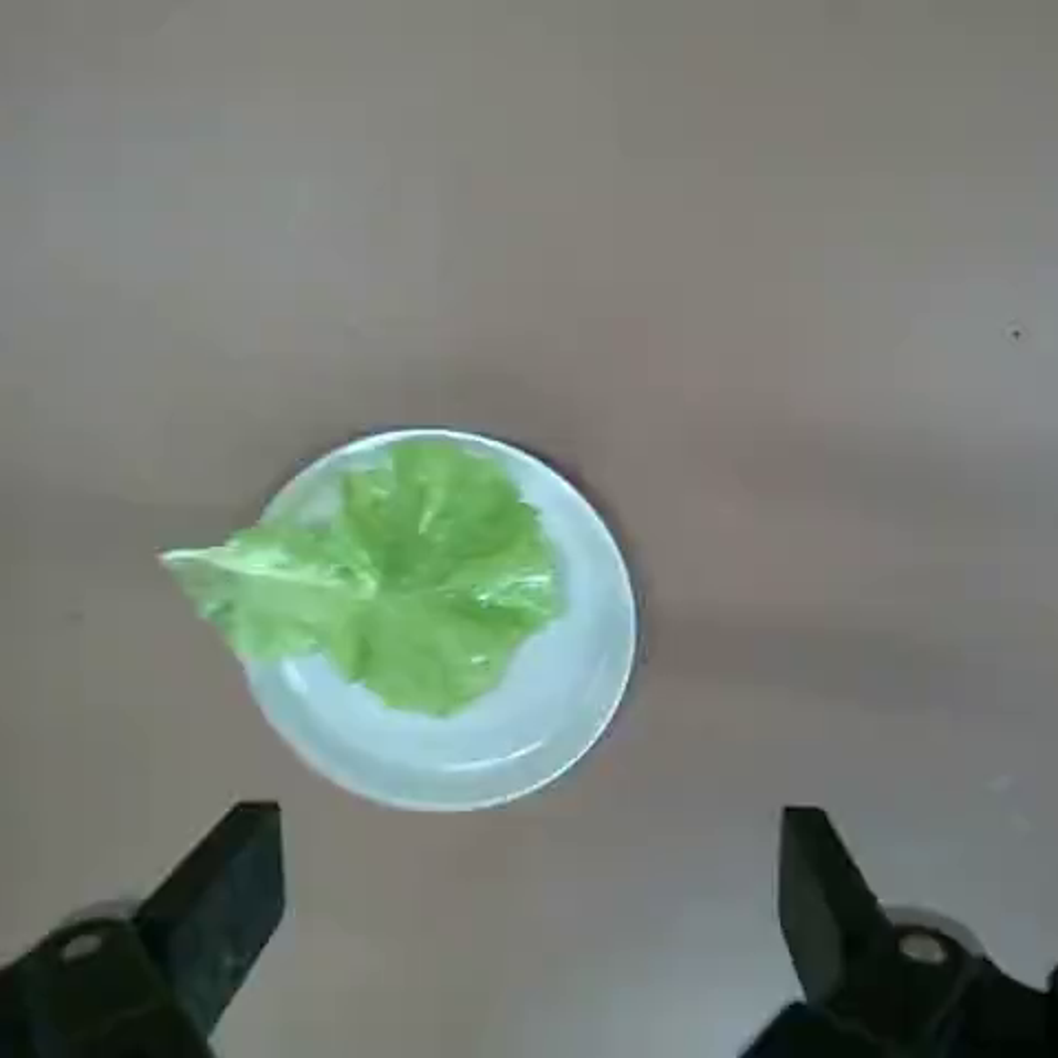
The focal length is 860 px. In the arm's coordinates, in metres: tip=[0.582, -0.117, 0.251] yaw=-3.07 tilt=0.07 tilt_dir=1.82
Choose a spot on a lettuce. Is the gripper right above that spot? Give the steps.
Lettuce: pixel (384, 569)
Where the gripper would land: (565, 544)
Offset right in the picture ≈ -0.084 m
Offset up in the picture ≈ -0.011 m
Picture right, in the arm's axes = (cos(yaw), sin(yaw)) = (cos(-3.07), sin(-3.07)) = (-0.997, -0.072)
Picture up, in the arm's axes = (-sin(yaw), cos(yaw)) = (0.072, -0.997)
Move = offset right × picture right + offset up × picture up = -0.084 × (-0.997, -0.072) + (-0.011) × (0.072, -0.997) = (0.083, 0.017) m
Goal = tip + move = (0.582, -0.117) + (0.083, 0.017) = (0.665, -0.100) m
Distance to move = √(0.083² + 0.017²) = 0.085 m
Lined up (within 0.02 m)? 0.085 ≥ 0.02, so no
